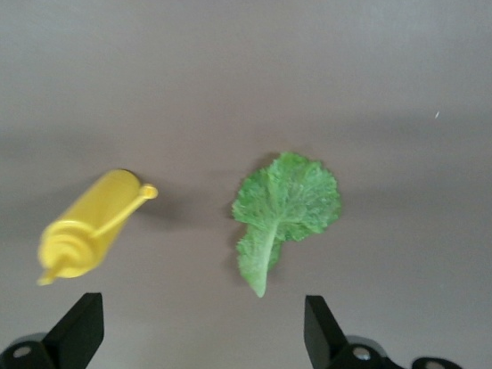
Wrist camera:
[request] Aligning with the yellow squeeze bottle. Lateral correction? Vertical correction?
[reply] left by 0.101 m / up by 0.003 m
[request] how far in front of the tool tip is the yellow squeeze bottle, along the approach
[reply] ~0.094 m
